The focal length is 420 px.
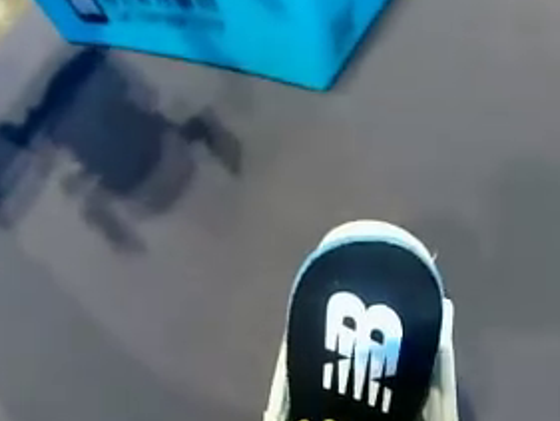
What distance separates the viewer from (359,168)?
0.962 ft

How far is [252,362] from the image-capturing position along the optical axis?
25.2cm

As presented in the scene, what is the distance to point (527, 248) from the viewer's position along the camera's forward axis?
0.801 feet

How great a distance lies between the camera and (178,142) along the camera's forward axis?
1.112 feet

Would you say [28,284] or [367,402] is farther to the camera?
[28,284]

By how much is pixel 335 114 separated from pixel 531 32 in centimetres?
21.4

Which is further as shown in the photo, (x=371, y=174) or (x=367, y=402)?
(x=371, y=174)

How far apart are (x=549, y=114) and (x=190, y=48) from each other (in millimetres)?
311

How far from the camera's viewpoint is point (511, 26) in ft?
1.075

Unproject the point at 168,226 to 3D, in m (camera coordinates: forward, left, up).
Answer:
(0.307, 0.084, -0.010)

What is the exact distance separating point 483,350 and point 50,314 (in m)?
0.323

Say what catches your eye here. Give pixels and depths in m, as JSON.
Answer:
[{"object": "black insole", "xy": [361, 348], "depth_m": 0.146}]

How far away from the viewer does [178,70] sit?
37.8cm

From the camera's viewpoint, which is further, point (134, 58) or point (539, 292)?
point (134, 58)

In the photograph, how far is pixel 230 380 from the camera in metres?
0.250

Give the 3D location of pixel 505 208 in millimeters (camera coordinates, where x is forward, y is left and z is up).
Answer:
(259, -153, 5)

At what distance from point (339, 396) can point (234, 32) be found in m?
0.273

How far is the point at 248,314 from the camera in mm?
266
